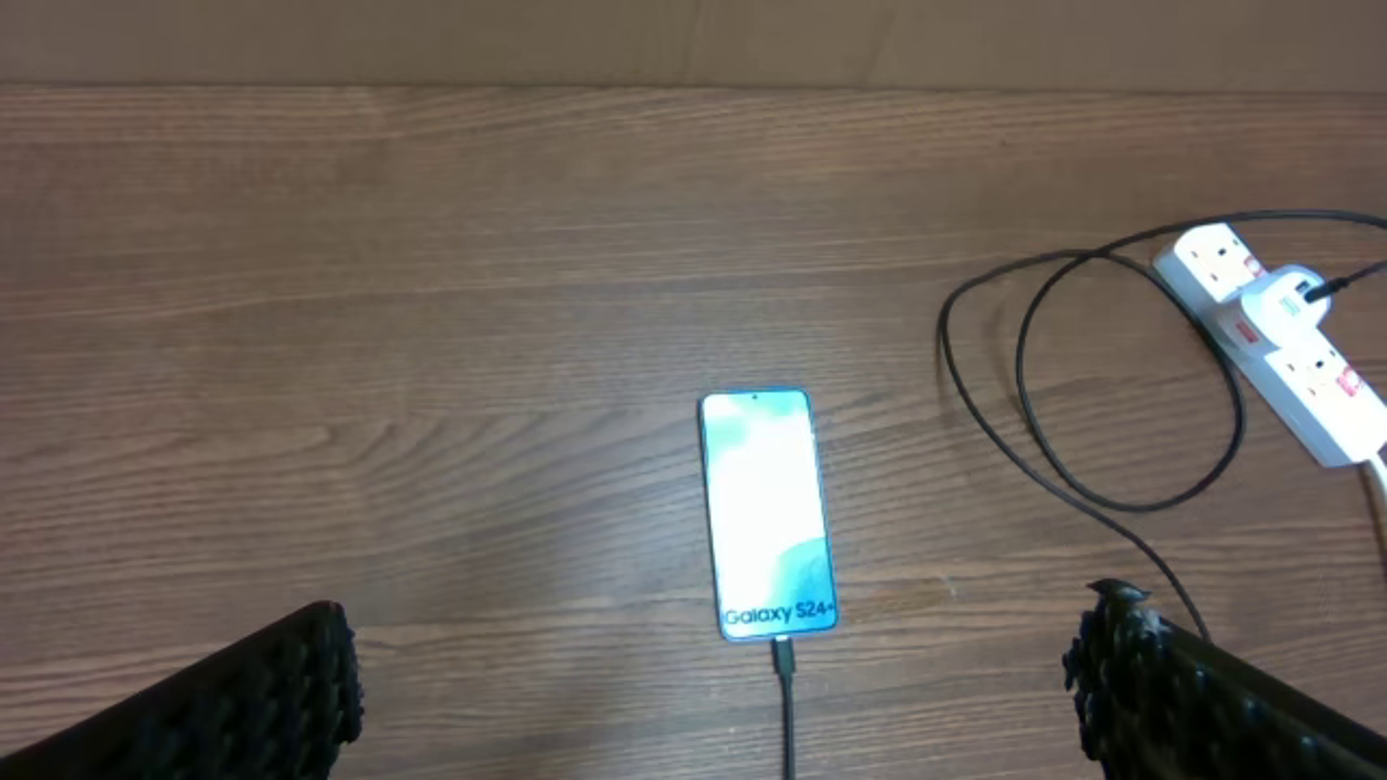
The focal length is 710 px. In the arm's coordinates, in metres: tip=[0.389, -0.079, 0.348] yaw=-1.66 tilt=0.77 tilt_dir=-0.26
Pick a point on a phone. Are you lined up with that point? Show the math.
Phone: at (768, 523)
Going straight down, the gripper lands at: (596, 617)
Error right in the picture: about 0.106 m
Error up in the picture: about 0.059 m
Picture right, in the arm's axes = (cos(yaw), sin(yaw)) = (cos(-1.66), sin(-1.66)) = (-0.089, -0.996)
Picture up, in the arm's axes = (-sin(yaw), cos(yaw)) = (0.996, -0.089)
Move = error right * picture right + error up * picture up = 0.106 * (-0.089, -0.996) + 0.059 * (0.996, -0.089) = (0.049, -0.111) m
Target = tip + move = (0.389, -0.079) + (0.049, -0.111) = (0.438, -0.190) m
Distance to move = sqrt(0.049^2 + (-0.111)^2) = 0.121 m
Lined up (within 0.02 m)? 0.121 >= 0.02, so no
